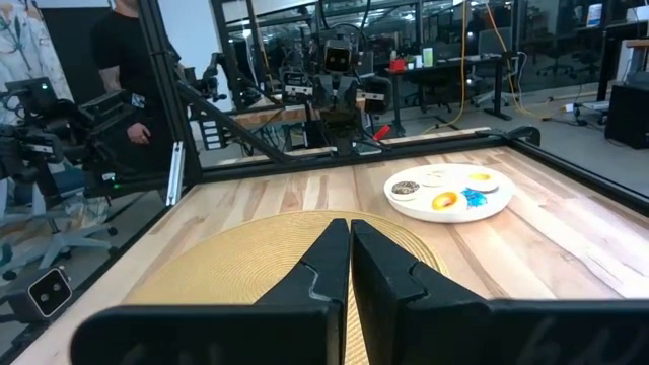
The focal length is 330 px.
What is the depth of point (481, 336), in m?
0.036
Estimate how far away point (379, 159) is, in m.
0.759
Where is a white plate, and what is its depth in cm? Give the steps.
Location: (416, 208)
Endpoints: (384, 193), (513, 193)
Apparent size = 513 − 384 = 129 px
Physical size ≈ 19.1 cm
Distance from the camera = focal length × physical size / apparent size = 330 × 19.1 / 129 = 48.9 cm
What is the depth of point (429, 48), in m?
4.294
